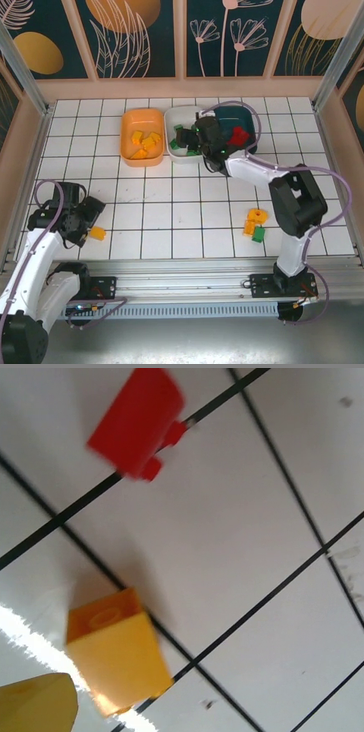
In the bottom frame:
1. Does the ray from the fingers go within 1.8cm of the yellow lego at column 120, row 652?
no
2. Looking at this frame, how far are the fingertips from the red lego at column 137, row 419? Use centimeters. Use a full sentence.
Measured at the fingertips, my distance to the red lego at column 137, row 419 is 8.3cm.
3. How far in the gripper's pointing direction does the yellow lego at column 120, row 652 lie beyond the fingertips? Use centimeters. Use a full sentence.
Counting only the direction the gripper points, the yellow lego at column 120, row 652 is ahead of the jaw tips by 3.3cm.
